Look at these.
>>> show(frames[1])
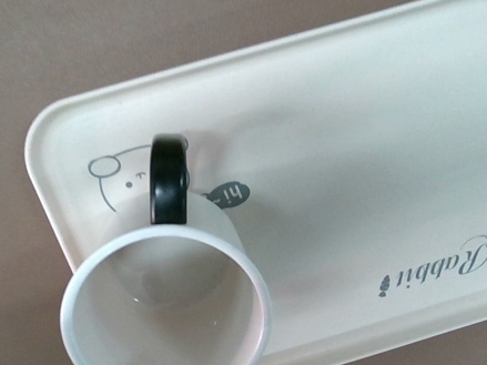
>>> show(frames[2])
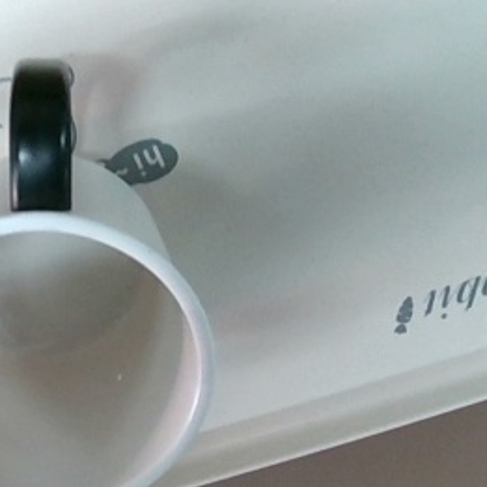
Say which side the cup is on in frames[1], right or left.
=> left
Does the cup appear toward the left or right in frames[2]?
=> left
